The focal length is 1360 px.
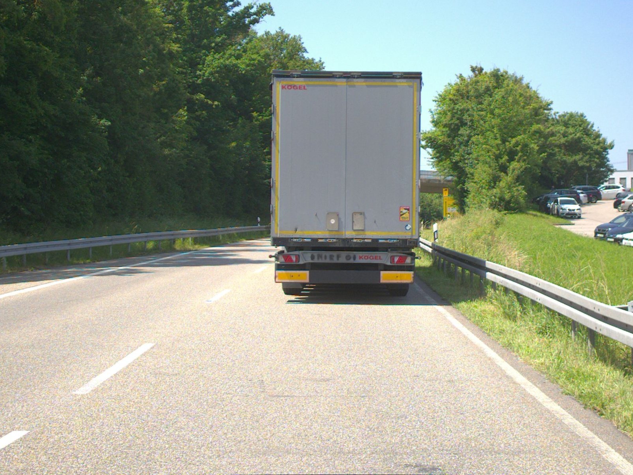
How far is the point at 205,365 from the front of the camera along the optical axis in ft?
45.4

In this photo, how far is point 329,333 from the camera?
57.8 feet

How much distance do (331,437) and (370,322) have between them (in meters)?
10.2

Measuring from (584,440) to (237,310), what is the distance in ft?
40.3

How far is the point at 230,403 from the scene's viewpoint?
36.4 ft

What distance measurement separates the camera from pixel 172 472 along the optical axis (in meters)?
8.07

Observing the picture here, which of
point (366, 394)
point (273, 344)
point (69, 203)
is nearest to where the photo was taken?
point (366, 394)

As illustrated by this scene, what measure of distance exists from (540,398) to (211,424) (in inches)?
125

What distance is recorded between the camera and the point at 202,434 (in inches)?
373

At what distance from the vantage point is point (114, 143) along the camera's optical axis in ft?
177

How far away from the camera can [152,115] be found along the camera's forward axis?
72.6 meters

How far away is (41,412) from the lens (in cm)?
1042

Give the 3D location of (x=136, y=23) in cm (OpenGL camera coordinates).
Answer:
(-858, 1010, -6462)

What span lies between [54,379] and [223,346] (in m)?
3.59

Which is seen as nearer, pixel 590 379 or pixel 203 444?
pixel 203 444

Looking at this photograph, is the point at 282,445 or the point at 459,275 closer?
the point at 282,445

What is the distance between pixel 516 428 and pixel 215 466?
2.61 meters

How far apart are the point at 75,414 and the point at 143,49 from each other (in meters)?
53.5

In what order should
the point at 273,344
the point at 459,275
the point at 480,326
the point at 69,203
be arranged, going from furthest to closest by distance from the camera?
the point at 69,203 > the point at 459,275 > the point at 480,326 > the point at 273,344

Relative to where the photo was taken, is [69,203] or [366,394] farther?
[69,203]

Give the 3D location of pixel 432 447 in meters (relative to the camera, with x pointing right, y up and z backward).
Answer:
(0.78, -1.40, -9.11)

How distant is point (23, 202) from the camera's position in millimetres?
50015

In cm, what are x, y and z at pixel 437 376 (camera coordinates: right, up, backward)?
(117, -133, -1307)
